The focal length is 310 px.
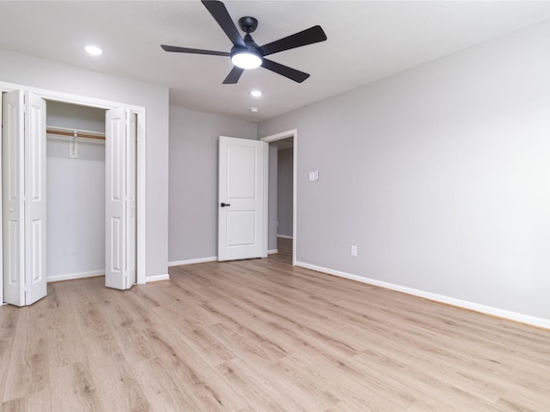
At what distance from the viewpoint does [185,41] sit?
2.88 meters

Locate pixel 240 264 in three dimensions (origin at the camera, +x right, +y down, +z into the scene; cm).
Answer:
(-57, 97, 501)

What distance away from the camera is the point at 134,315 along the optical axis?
276cm

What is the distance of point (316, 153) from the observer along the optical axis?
4.66m

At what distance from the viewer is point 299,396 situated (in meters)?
1.63

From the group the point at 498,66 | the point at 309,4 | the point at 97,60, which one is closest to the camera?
the point at 309,4

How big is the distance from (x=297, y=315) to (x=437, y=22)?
2.79 m

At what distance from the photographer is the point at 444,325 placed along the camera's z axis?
2557 millimetres

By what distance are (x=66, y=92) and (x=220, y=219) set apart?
9.00ft

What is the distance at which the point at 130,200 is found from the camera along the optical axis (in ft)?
11.9

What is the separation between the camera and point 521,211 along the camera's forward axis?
8.63ft

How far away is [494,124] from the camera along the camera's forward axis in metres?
2.79

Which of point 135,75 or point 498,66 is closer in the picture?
point 498,66

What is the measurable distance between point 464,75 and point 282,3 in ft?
6.37

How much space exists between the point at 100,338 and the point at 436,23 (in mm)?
3686

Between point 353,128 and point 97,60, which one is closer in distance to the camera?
point 97,60

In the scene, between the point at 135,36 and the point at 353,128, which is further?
the point at 353,128

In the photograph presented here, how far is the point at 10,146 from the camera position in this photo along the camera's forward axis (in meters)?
3.04

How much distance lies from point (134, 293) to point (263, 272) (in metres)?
1.75

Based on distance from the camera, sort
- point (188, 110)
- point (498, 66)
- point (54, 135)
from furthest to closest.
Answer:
point (188, 110), point (54, 135), point (498, 66)

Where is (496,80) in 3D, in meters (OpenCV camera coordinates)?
(2.02, -1.15, 2.78)

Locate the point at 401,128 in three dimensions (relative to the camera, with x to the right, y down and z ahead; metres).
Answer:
(1.47, -0.89, 3.53)

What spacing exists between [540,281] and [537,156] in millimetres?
1042
